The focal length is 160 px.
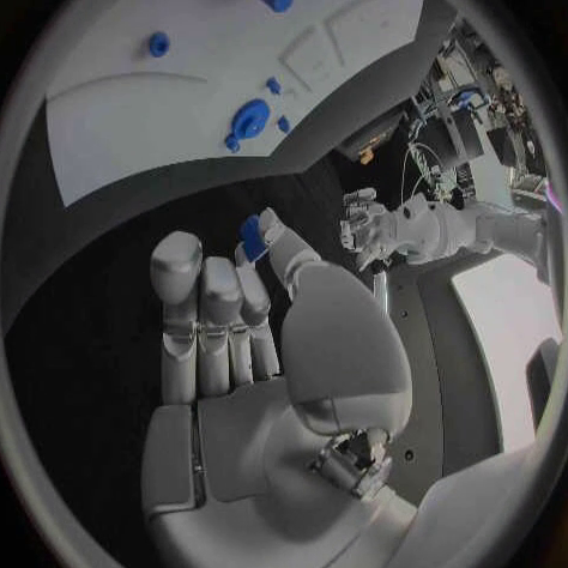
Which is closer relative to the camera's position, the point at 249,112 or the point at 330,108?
the point at 249,112

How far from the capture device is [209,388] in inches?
3.25

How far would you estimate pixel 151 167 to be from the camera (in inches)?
5.54

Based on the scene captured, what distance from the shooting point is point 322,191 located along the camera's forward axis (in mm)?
1671

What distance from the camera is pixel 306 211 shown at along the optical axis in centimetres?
125.5

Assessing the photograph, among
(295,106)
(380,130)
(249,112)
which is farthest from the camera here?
(380,130)

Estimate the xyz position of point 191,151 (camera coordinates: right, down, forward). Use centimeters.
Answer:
(-12.8, -14.8, 17.3)

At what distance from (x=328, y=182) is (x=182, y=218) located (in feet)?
6.383

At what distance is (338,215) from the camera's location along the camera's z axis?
1.861m

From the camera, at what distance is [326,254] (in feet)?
4.357

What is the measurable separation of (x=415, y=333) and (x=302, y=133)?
197.7 centimetres

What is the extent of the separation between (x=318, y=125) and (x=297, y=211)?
0.824 meters

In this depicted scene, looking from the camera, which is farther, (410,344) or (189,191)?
(410,344)

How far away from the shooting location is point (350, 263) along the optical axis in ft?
5.710

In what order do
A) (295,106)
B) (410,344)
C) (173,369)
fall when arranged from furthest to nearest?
(410,344) → (295,106) → (173,369)

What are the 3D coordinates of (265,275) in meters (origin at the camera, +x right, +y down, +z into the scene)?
(-0.090, -0.036, 0.780)

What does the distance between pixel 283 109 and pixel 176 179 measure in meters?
0.198

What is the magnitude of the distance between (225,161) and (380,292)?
104.28 inches

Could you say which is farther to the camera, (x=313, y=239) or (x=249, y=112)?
(x=313, y=239)

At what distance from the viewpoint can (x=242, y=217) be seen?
2.479ft

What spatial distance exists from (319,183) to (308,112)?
1579 millimetres

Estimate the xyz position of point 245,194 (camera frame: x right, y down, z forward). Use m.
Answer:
(-0.207, -0.385, 0.800)

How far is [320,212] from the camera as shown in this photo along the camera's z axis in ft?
4.814
